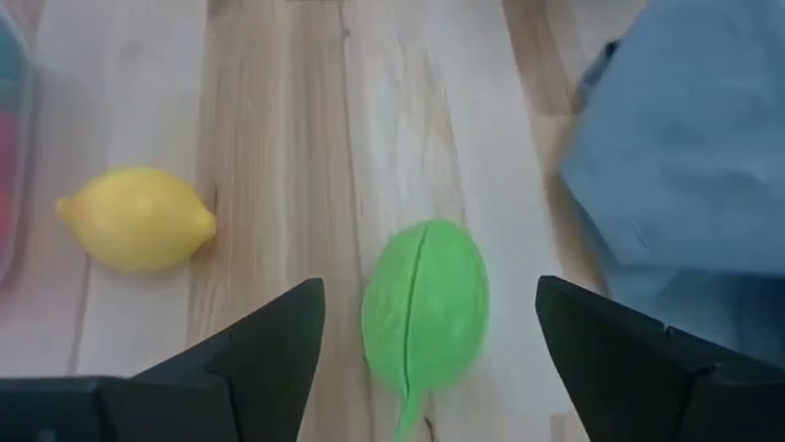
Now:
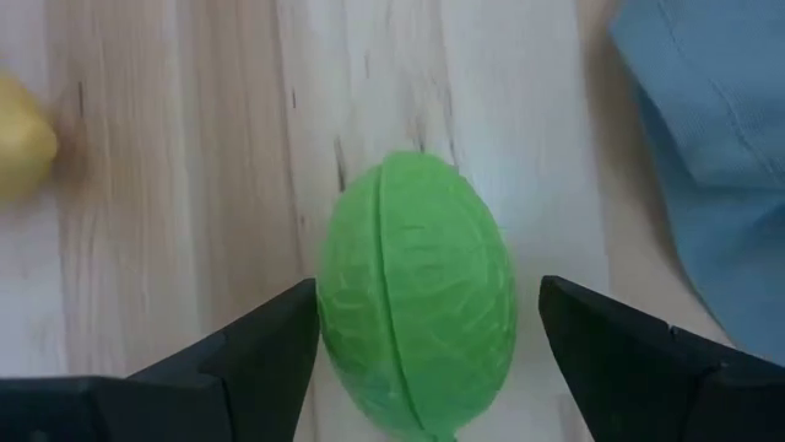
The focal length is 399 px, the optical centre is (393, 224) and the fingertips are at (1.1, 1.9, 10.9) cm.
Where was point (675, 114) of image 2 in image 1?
[601, 223]
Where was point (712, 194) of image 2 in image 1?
[632, 273]
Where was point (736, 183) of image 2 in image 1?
[643, 265]
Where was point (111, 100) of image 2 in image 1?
[236, 207]
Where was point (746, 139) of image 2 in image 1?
[642, 239]
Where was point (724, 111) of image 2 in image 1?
[628, 223]
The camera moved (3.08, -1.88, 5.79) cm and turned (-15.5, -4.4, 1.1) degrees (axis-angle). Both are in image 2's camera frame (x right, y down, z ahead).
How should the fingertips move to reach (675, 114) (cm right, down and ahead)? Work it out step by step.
Same point in image 1: (601, 223)
Lens distortion: small
With the camera's turn undone = (601, 223) rotated by (15.5, 4.4, -1.1) degrees = (650, 105)
Parallax in x = 650 - 675 = -25 px
Pixels from centre = 650 - 393 = 257 px
Depth = (focal length × move right - pixels from centre × move ahead) / parallax = (399 × 3.08 - 257 × 5.79) / (-25) = (1228.92 - 1488.03) / (-25) = -259.11 / (-25) = 10.4 cm
Right of the camera = (x - centre x) × depth / focal length = (675 - 393) × 10.4 / 399 = 7.4 cm
Down from the camera = (y - centre y) × depth / focal length = (114 - 224) × 10.4 / 399 = -2.9 cm
From the fingertips = (right, down, depth) - fingertips = (7.4, -2.9, 10.4) - (1.1, 1.9, 10.9) = (6.3, -4.8, -0.5) cm
Between the fingers? no
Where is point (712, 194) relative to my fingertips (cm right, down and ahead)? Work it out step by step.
Same point in image 1: (632, 273)
Lens distortion: small
With the camera's turn undone = (632, 273) rotated by (15.5, 4.4, -1.1) degrees = (677, 159)
Parallax in x = 677 - 712 = -35 px
Pixels from centre = 677 - 393 = 284 px
Depth = (focal length × move right - pixels from centre × move ahead) / parallax = (399 × 3.08 - 284 × 5.79) / (-35) = (1228.92 - 1644.36) / (-35) = -415.44 / (-35) = 11.9 cm
Right of the camera = (x - centre x) × depth / focal length = (712 - 393) × 11.9 / 399 = 9.5 cm
Down from the camera = (y - centre y) × depth / focal length = (194 - 224) × 11.9 / 399 = -0.9 cm
From the fingertips = (right, down, depth) - fingertips = (9.5, -0.9, 11.9) - (1.1, 1.9, 10.9) = (8.4, -2.8, 1.0) cm
Between the fingers? no
